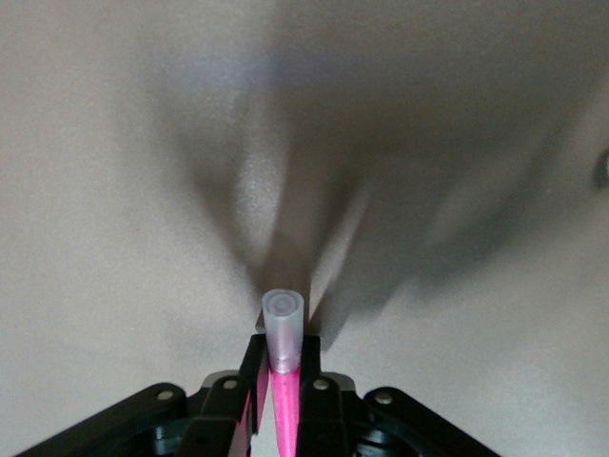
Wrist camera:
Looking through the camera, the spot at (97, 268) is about 14.7 centimetres away.
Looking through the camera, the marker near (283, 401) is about 16.3 centimetres away.
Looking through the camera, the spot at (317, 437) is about 8.8 centimetres away.
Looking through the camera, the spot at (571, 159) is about 9.9 centimetres away.
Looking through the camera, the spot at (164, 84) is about 9.9 centimetres away.
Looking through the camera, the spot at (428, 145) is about 10.1 centimetres away.
